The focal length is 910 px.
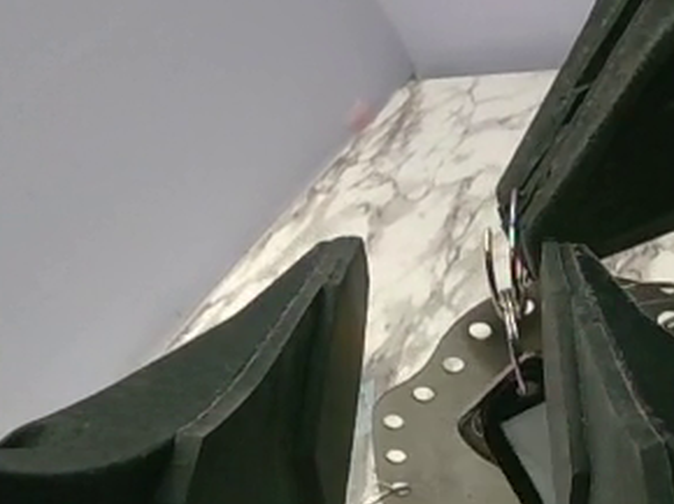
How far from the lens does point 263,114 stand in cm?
89.0

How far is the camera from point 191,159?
837 millimetres

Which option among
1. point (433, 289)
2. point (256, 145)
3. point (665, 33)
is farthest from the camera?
point (256, 145)

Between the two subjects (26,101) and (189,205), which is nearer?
(26,101)

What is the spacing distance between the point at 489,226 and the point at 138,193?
0.298m

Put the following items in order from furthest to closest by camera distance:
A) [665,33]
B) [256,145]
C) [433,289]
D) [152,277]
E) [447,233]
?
[256,145] > [152,277] > [447,233] > [433,289] > [665,33]

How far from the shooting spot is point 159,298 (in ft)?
2.711

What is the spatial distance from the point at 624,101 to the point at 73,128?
669 mm

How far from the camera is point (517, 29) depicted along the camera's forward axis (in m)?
0.907

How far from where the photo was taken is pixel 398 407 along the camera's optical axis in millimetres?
176

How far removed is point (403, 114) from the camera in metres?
0.956

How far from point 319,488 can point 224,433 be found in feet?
0.140

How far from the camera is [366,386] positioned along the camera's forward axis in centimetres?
64.7

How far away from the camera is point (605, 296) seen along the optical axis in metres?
0.115

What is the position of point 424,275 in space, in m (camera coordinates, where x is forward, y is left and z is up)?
(0.718, -0.069, -0.018)

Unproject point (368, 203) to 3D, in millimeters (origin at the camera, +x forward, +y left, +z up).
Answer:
(842, -30, 45)

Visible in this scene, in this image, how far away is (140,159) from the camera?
31.56 inches

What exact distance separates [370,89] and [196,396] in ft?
3.020

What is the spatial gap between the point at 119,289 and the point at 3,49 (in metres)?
0.212

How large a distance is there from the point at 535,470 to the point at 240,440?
0.094 m

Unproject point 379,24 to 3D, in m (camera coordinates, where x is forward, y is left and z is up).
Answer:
(0.994, -0.047, 0.251)

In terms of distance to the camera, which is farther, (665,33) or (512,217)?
(512,217)
